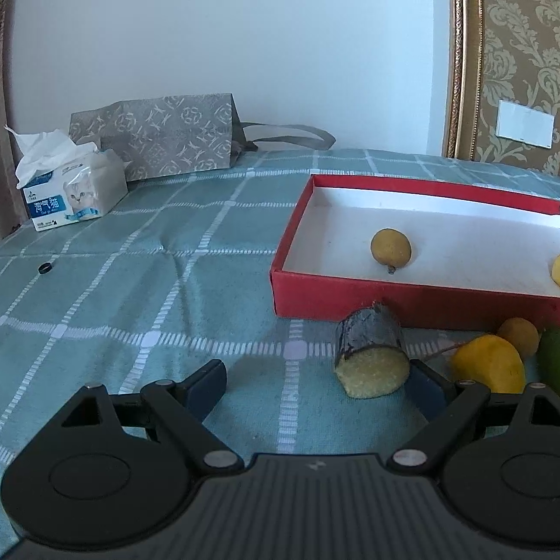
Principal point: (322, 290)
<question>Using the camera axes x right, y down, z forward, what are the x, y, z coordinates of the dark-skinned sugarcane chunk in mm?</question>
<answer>(24, 28, 136)</answer>
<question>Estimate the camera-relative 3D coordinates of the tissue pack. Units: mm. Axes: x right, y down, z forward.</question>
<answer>(-317, -123, 305)</answer>
